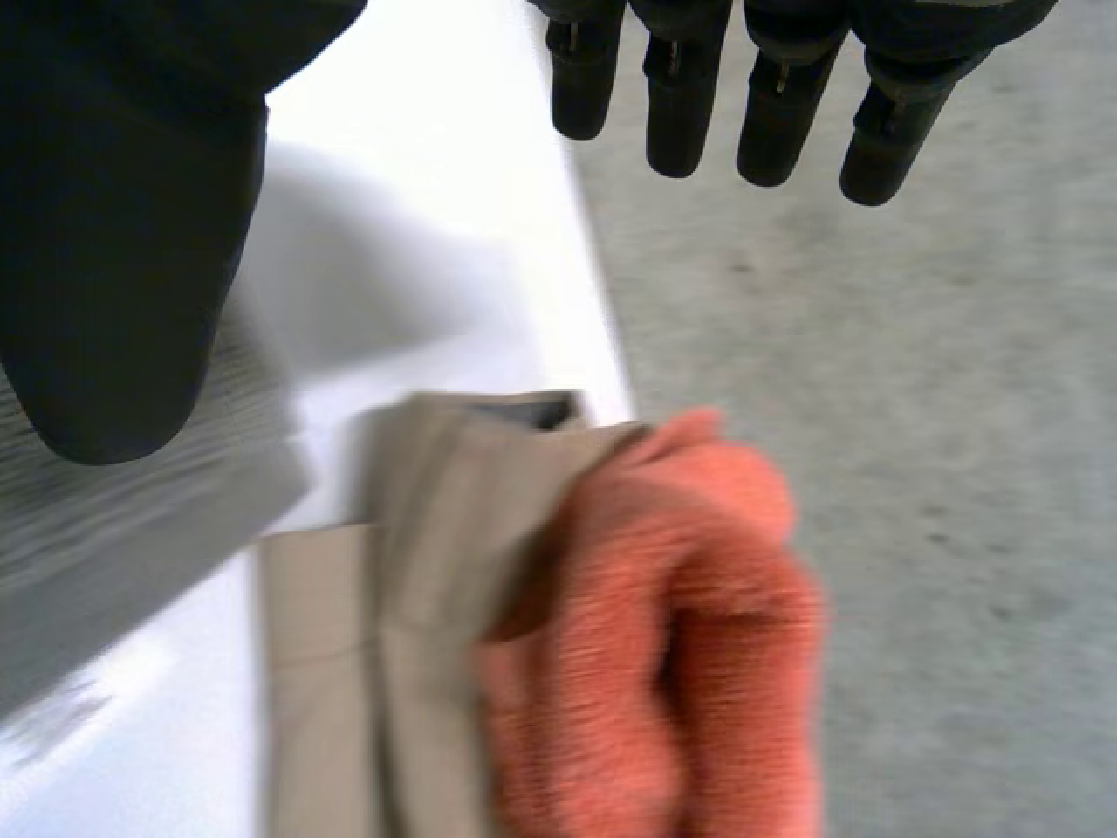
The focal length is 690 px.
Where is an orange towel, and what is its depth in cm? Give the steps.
Position in the image: (650, 671)
Edge pixels: (501, 624), (821, 624)
Size in the image = 821 - 501 = 320 px
Actual size ≈ 7.5 cm
Distance = focal length * actual size / size in the image = 690 * 7.5 / 320 = 16.2 cm
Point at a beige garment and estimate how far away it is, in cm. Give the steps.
Position in the image: (316, 575)
Edge pixels: (269, 684), (369, 681)
Size in the image = sqrt((369 - 269)^2 + (684 - 681)^2) = 100 px
Actual size ≈ 2.4 cm
Distance = focal length * actual size / size in the image = 690 * 2.4 / 100 = 16.6 cm
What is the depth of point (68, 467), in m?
0.138
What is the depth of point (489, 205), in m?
0.361
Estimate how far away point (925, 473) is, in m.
0.507
